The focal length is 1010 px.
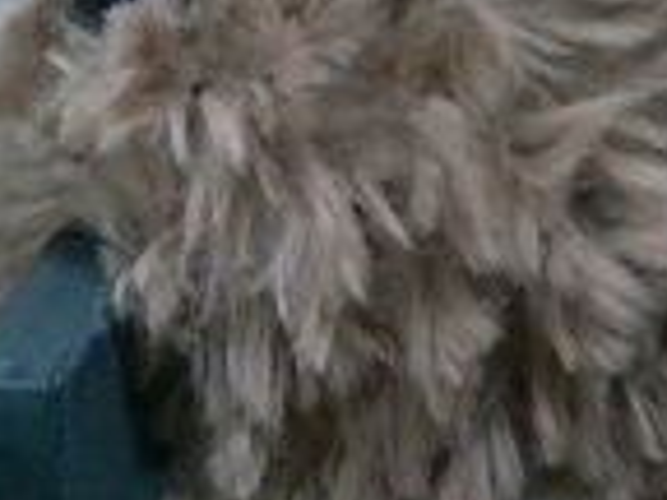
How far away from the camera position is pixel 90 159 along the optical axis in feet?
0.255

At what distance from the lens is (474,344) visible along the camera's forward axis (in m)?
0.072

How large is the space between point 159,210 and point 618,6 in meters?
0.037

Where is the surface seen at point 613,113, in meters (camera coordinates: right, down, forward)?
(0.020, -0.010, 0.070)

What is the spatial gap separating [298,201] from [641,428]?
0.031 meters

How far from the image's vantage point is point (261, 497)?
8.0 centimetres

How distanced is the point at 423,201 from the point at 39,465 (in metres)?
0.032

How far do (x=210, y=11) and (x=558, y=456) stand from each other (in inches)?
1.65

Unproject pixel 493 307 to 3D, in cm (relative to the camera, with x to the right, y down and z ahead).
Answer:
(1.2, 0.4, 7.3)

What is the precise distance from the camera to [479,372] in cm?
7.5

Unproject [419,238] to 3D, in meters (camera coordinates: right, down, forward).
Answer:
(0.006, -0.001, 0.072)

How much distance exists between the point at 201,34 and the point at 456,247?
0.079 feet

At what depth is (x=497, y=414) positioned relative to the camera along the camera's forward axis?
0.251ft

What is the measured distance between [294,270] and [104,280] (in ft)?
0.056

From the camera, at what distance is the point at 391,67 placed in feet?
0.234

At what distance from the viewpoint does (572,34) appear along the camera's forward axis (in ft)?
0.229

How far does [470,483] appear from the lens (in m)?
0.077

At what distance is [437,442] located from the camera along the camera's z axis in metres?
0.077
